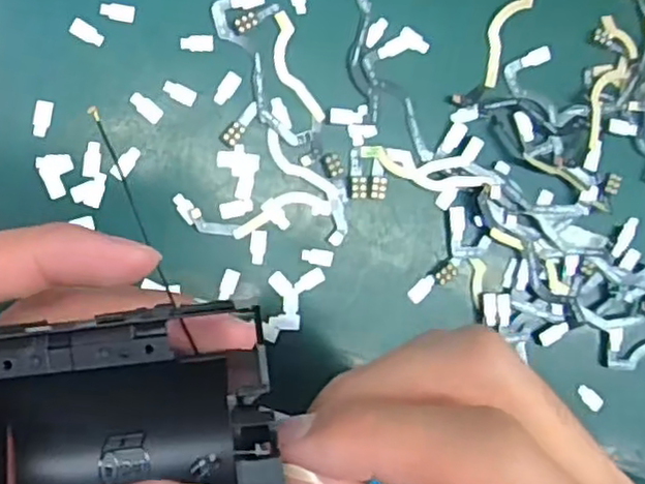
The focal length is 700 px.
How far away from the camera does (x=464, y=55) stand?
0.25m

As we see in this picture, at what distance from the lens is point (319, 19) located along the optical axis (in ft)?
0.77

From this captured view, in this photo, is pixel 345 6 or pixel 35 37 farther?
pixel 345 6

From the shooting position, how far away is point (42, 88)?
0.20 metres

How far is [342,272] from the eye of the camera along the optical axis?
0.24 m

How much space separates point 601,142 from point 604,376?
0.08 metres

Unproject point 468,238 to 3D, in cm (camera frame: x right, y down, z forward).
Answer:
(4.9, -0.2, 25.6)

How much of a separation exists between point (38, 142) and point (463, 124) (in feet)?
0.47

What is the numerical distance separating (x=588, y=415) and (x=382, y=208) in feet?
0.36

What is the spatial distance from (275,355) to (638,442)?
0.14m

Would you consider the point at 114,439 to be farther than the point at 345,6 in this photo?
No

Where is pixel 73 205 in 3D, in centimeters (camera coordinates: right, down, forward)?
(-7.9, -1.2, 21.1)

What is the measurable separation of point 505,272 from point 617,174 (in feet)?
0.18

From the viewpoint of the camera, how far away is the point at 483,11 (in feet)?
0.83

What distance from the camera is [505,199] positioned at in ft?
0.84

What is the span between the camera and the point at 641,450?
0.933 feet

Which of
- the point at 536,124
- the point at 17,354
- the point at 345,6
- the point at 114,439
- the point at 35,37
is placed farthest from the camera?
the point at 536,124

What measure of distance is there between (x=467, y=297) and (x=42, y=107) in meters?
0.16

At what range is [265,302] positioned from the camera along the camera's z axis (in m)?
0.23

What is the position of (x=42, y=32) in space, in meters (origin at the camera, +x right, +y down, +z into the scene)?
(-0.087, -0.066, 0.204)

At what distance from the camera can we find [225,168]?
227 millimetres

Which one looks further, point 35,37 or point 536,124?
point 536,124

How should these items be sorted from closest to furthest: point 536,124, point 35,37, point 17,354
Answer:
point 17,354, point 35,37, point 536,124
